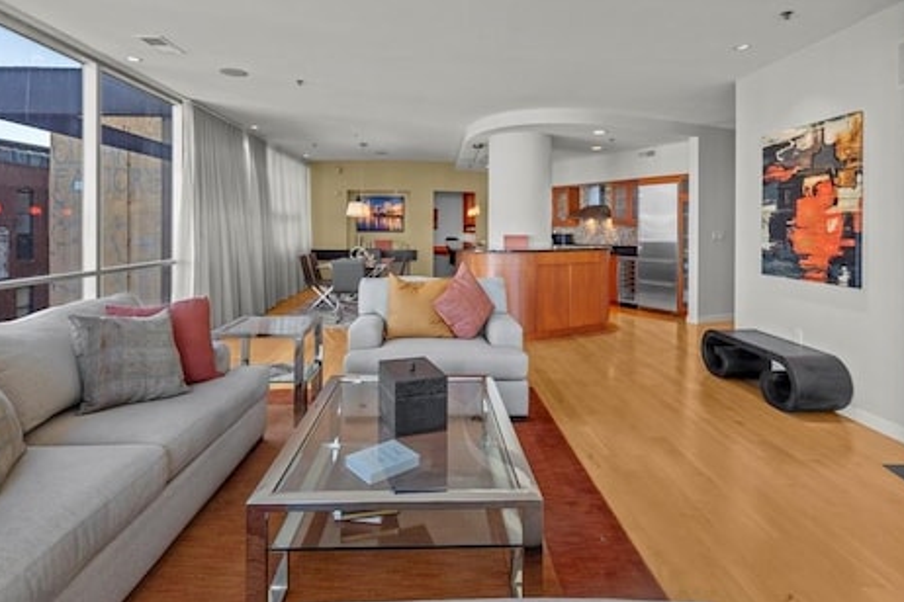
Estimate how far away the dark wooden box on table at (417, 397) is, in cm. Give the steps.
Edge pixels: (412, 357), (412, 436)
True size ~ 33.4 cm
Size in the image = 436 - 357 = 79 px
Focal length ~ 520 px
Depth = focal length * true size / size in the image = 520 * 33.4 / 79 = 219.8 cm
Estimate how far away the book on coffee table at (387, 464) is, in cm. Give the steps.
Edge pixels: (351, 473), (414, 450)
True size ~ 24.1 cm
Size in the image = sqrt((414 - 351)**2 + (473 - 450)**2) = 67 px
Depth = focal length * true size / size in the image = 520 * 24.1 / 67 = 187.0 cm
